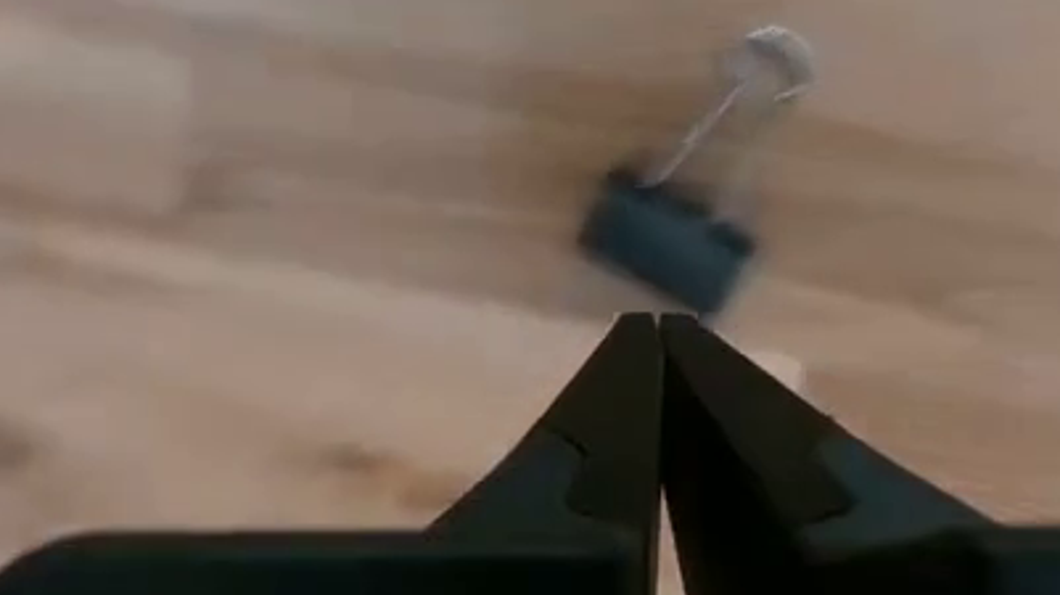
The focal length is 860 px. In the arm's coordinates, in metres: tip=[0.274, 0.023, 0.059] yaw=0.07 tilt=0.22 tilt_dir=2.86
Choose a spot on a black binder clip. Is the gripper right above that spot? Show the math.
Black binder clip: at (670, 239)
Spot straight below the gripper: (710, 192)
Error right in the image ≈ -0.008 m
Error up in the image ≈ -0.008 m
Image right, in the arm's axes = (cos(yaw), sin(yaw)) = (cos(0.07), sin(0.07)) = (0.998, 0.070)
Image up, in the arm's axes = (-sin(yaw), cos(yaw)) = (-0.070, 0.998)
Move = error right × image right + error up × image up = -0.008 × (0.998, 0.070) + (-0.008) × (-0.070, 0.998) = (-0.007, -0.009) m
Target = tip + move = (0.274, 0.023) + (-0.007, -0.009) = (0.267, 0.014) m
Length of the move = √((-0.007)² + (-0.009)²) = 0.011 m
Lined up (within 0.02 m)? 0.011 < 0.02, so yes
